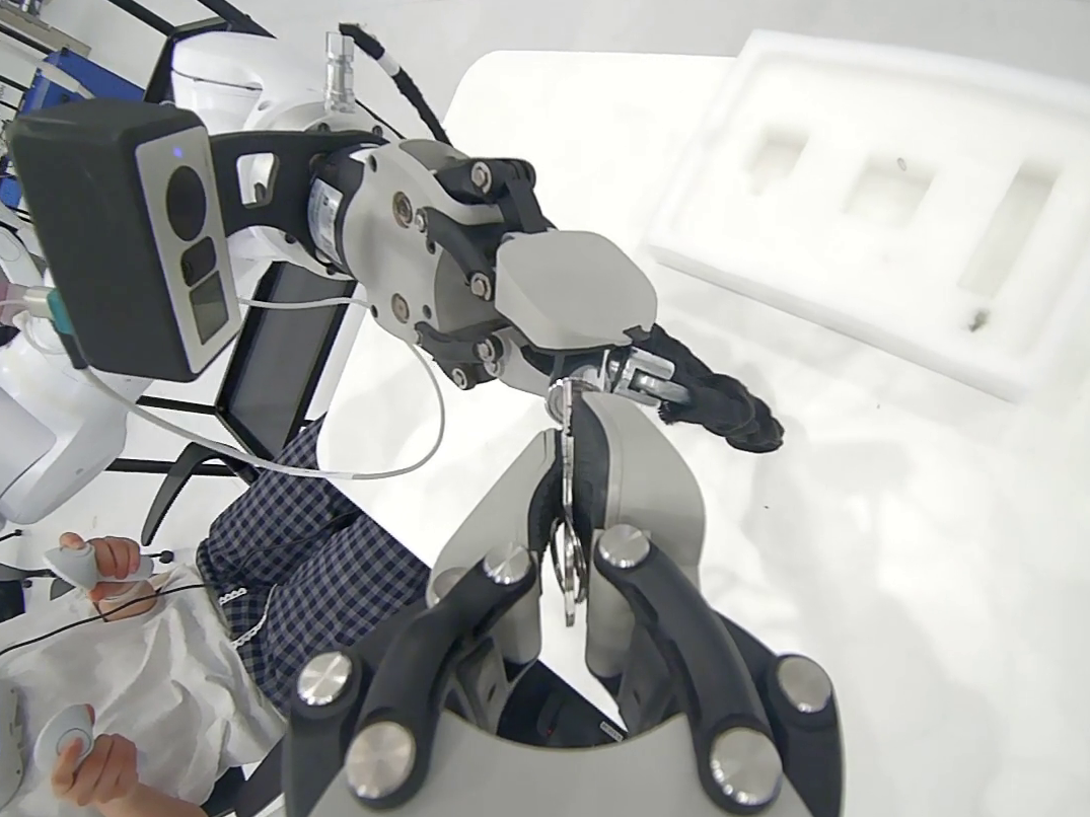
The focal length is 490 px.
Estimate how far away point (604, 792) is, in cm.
5.8
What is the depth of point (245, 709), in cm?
67.7
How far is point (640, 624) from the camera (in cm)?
8.1
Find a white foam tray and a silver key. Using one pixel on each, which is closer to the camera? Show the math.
White foam tray: at (922, 217), depth ≈ 33.8 cm
Silver key: at (566, 481), depth ≈ 11.7 cm
Comparison: 11.7 < 33.8
Closer: silver key
